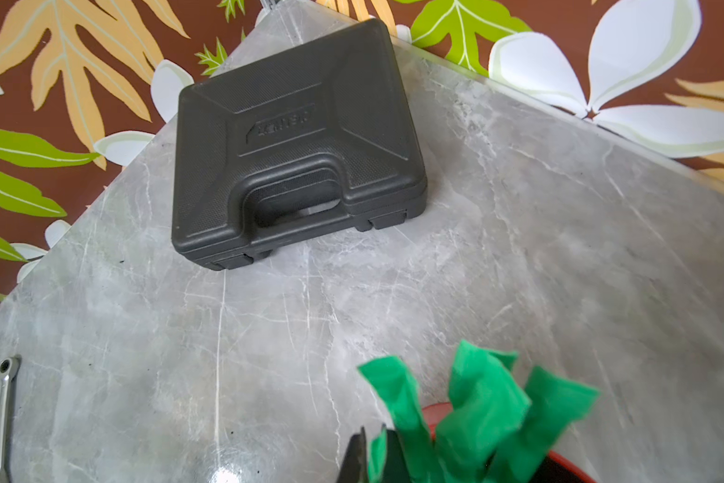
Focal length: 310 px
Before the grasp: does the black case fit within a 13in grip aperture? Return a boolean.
True
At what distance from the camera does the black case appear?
The black case sits about 11.1in away.
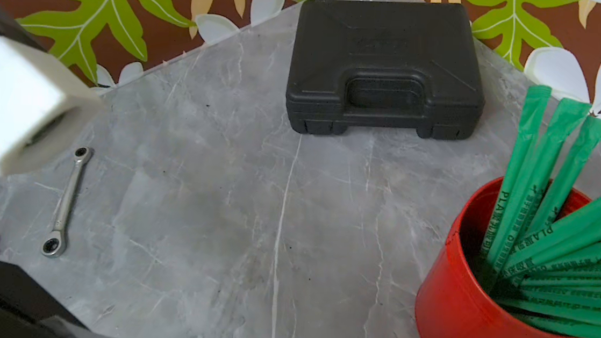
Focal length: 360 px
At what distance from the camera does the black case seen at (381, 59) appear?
The black case seen at (381, 59) sits about 17.3in away.
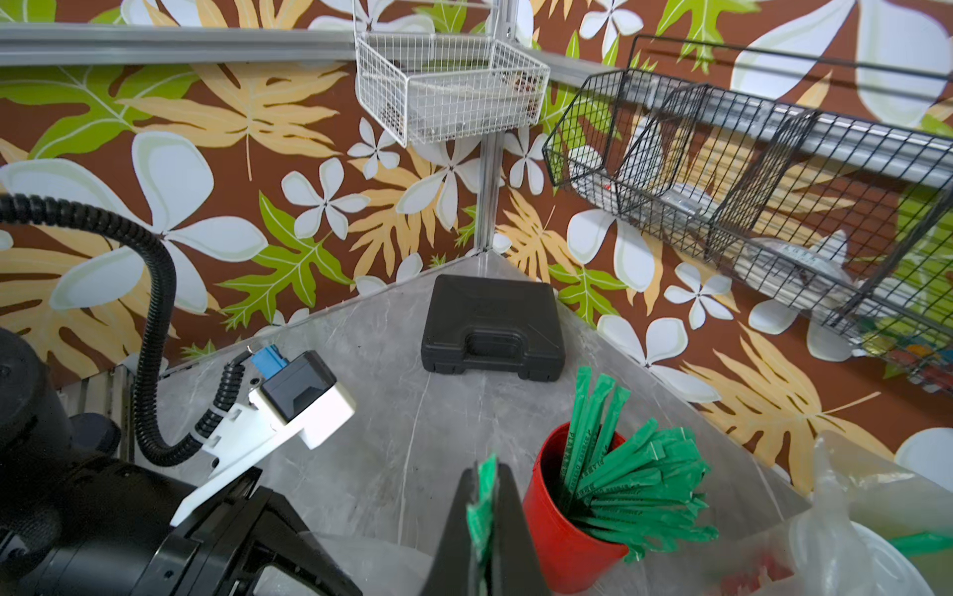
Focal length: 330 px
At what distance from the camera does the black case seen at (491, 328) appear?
The black case seen at (491, 328) sits about 21.9in away.
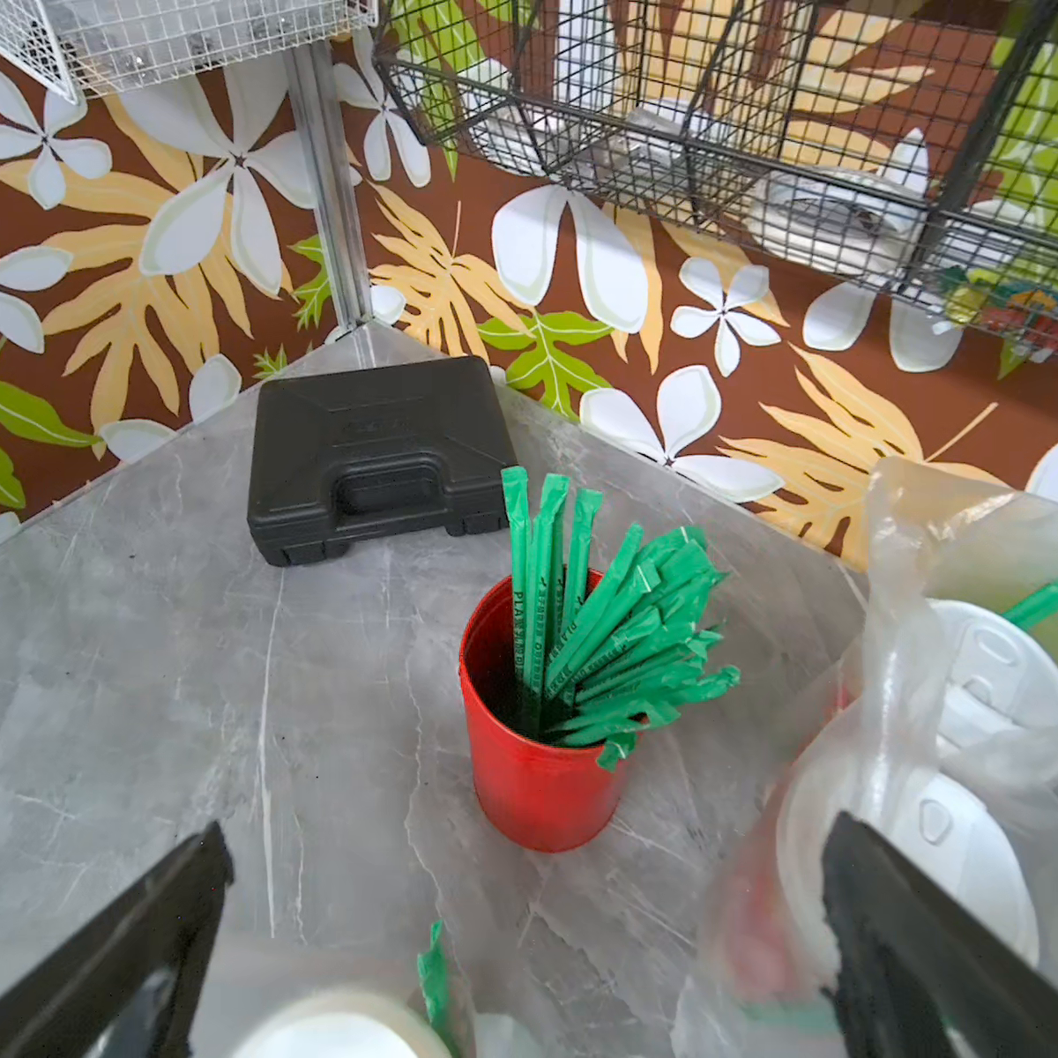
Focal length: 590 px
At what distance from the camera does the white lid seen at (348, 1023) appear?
The white lid seen at (348, 1023) sits about 7.4in away.
